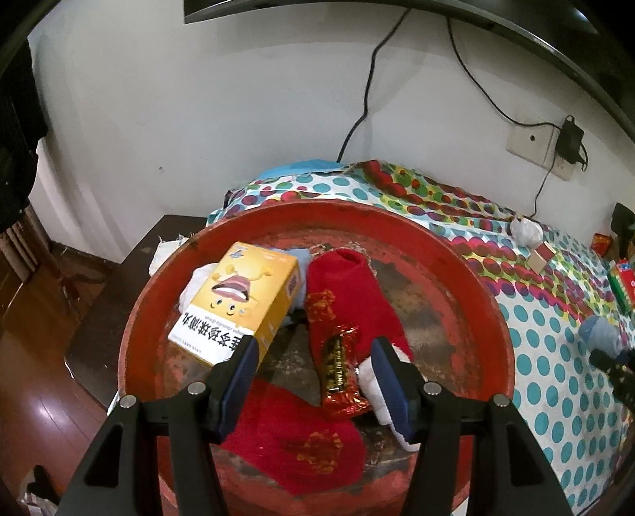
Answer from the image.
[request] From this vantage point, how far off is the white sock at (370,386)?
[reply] Approx. 14.0 centimeters
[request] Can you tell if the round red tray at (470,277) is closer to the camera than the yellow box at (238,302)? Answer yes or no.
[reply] No
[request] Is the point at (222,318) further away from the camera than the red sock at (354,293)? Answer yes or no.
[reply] No
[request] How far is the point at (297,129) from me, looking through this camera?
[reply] Approx. 38.8 centimeters
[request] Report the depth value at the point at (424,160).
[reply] Approx. 37.0 centimeters
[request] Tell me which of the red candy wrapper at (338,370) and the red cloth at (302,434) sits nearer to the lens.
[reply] The red cloth
